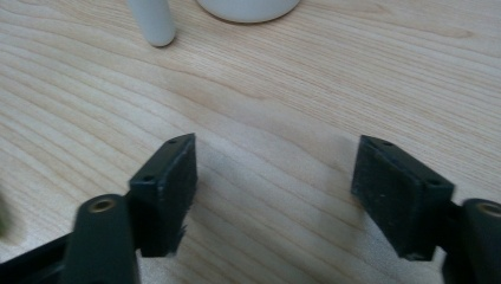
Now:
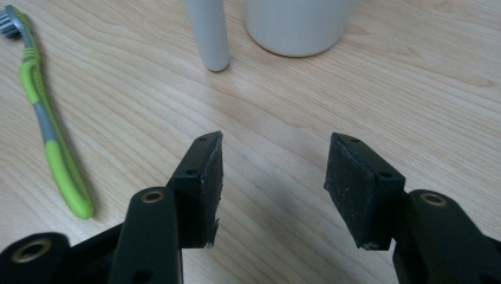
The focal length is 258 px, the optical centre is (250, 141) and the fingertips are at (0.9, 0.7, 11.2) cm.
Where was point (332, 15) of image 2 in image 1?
out of view
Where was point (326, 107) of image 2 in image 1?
[293, 73]
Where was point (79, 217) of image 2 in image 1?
out of view
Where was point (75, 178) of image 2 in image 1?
out of view
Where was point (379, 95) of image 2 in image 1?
[352, 56]
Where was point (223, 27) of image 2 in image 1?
out of view
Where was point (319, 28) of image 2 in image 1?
out of view
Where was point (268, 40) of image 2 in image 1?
[221, 7]
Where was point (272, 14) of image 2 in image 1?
out of view
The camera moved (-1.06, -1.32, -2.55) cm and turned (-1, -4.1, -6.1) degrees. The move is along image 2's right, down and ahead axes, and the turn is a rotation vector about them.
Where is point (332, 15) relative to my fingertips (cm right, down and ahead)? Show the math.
Match in image 1: out of view, so can't triangulate
Depth by eye ≈ 14.5 cm
Right of the camera = (x - centre x) × depth / focal length = (332 - 250) × 14.5 / 258 = 4.6 cm
Down from the camera = (y - centre y) × depth / focal length = (15 - 141) × 14.5 / 258 = -7.1 cm
Offset = (right, down, depth) - fingertips = (4.6, -7.1, 14.5) - (0.9, 0.7, 11.2) = (3.7, -7.8, 3.3) cm
Would the fingertips close on that exact spot? no
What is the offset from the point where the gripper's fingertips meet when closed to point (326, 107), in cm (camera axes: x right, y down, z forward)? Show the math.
Match in image 1: (293, 73)
Lens distortion: small
Without the rotation = (293, 73) rotated by (1, 4.1, 6.1) degrees = (320, 73)
Disparity in y = 73 - 107 = -34 px
Pixels from centre = 73 - 141 = -68 px
Depth = (focal length × move down - pixels from centre × move ahead) / disparity = (258 × (-1.32) - (-68) × (-2.55)) / (-34) = (-340.56 - 173.4) / (-34) = -513.96 / (-34) = 15.1 cm
Right of the camera = (x - centre x) × depth / focal length = (326 - 250) × 15.1 / 258 = 4.4 cm
Down from the camera = (y - centre y) × depth / focal length = (107 - 141) × 15.1 / 258 = -2.0 cm
Offset = (right, down, depth) - fingertips = (4.4, -2.0, 15.1) - (0.9, 0.7, 11.2) = (3.5, -2.7, 3.9) cm
Would the fingertips close on that exact spot? no
